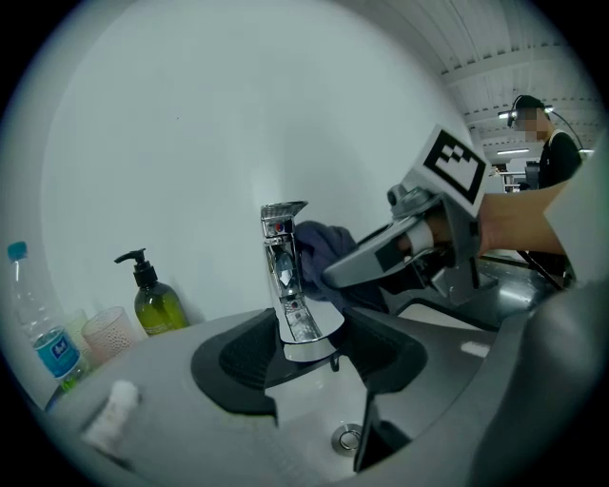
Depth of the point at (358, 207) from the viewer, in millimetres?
Its depth is about 317 millimetres.
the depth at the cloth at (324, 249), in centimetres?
Looks like 14.3 centimetres.
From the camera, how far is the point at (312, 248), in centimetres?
14.6 centimetres.
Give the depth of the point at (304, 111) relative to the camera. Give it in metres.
Around 0.239 metres.
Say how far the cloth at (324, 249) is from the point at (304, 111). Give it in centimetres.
Roughly 29.5 centimetres.
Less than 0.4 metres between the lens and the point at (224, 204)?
yes
